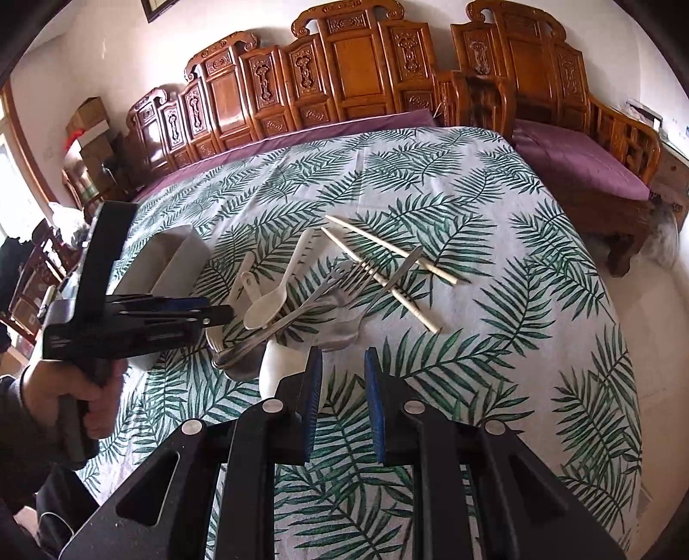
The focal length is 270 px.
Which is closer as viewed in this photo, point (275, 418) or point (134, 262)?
point (275, 418)

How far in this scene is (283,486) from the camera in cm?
15.2

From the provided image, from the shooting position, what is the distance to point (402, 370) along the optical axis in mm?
195

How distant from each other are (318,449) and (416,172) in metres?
0.389

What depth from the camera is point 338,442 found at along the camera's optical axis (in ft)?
0.555

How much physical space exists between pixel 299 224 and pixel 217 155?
4.125ft

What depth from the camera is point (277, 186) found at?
1.466 feet

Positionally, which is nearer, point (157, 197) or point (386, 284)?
point (386, 284)

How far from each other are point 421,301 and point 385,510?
17.4cm

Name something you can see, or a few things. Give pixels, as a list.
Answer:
- tray [172, 258]

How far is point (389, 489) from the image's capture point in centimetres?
14.0

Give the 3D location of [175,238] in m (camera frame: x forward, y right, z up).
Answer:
(0.355, -0.265, 0.084)

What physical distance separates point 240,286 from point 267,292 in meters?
0.043

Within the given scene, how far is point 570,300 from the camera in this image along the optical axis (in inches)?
7.37

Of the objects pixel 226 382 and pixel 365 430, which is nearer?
pixel 365 430

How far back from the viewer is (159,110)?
110.1 cm

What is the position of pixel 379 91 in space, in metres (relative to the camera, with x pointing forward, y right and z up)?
(0.918, 0.161, 0.875)

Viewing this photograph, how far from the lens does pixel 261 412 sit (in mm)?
73
